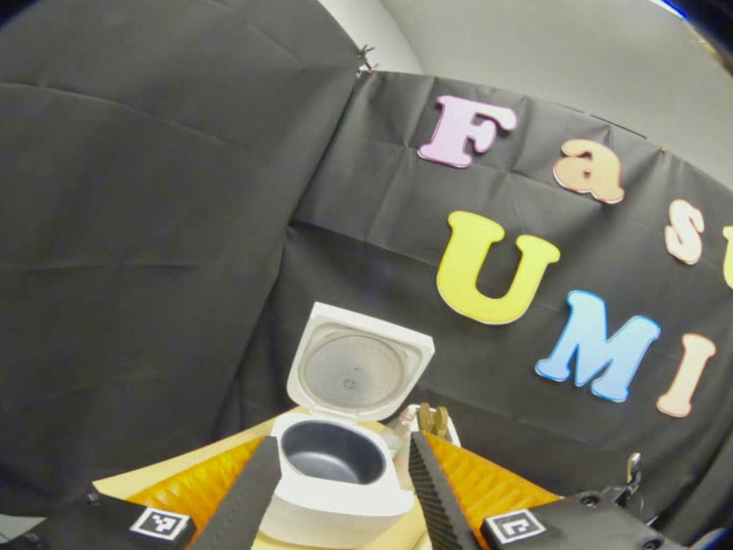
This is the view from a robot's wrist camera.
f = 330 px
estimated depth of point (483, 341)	37 in.
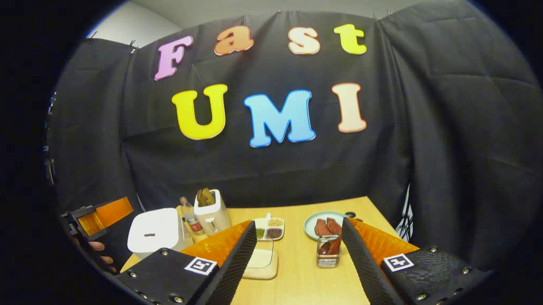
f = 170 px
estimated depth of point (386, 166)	31 in.
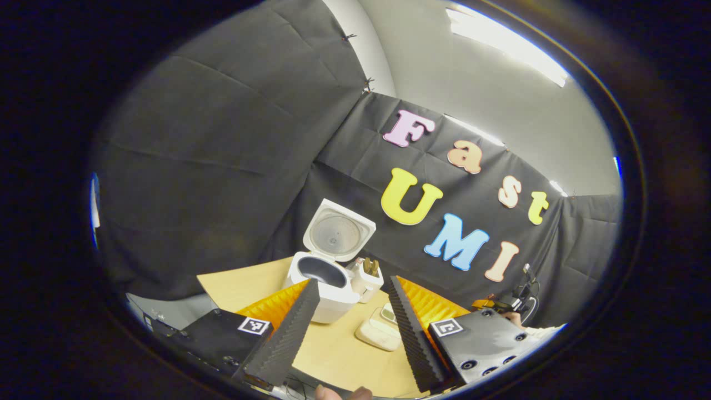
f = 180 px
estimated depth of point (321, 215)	27 in.
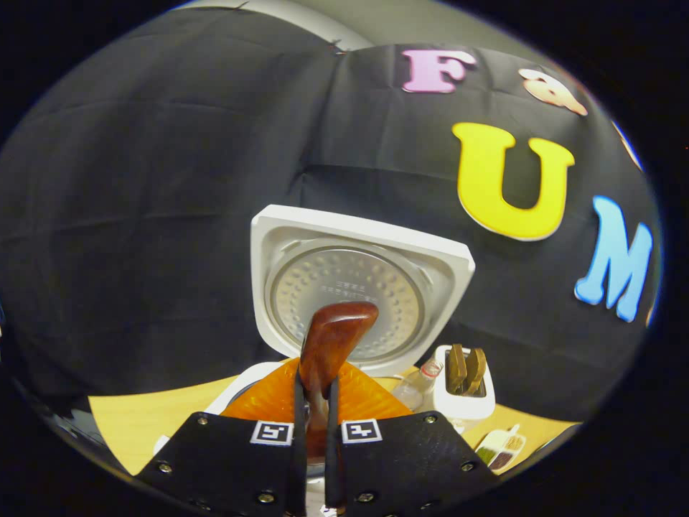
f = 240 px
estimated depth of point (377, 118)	24 in.
